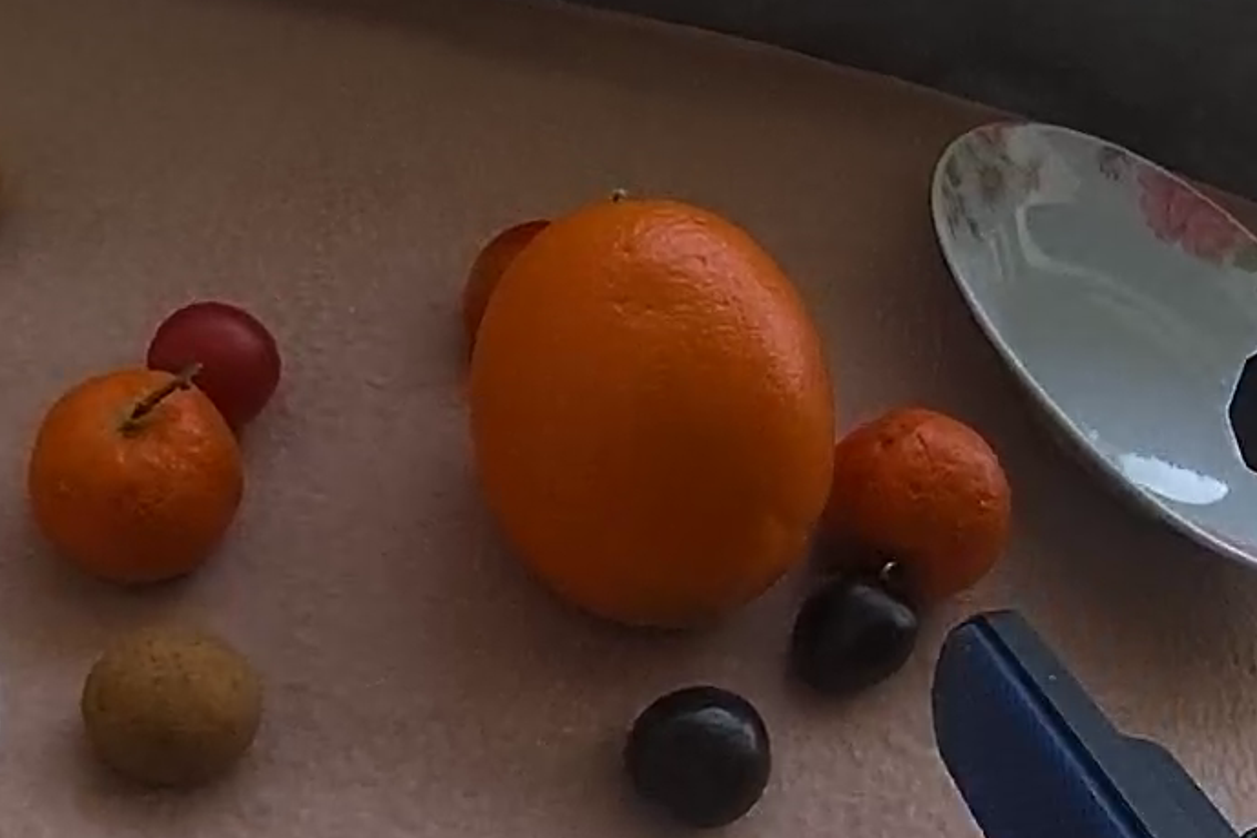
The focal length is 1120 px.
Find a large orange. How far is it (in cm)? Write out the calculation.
Location: (644, 378)
Edges: (650, 201), (650, 625)
Size in pixels = 625 - 201 = 424 px
Actual size ≈ 7.3 cm
Depth = focal length · actual size / size in pixels = 1120 · 7.3 / 424 = 19.3 cm
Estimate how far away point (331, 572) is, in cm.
19.7
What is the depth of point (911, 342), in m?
0.282
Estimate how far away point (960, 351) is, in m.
0.285
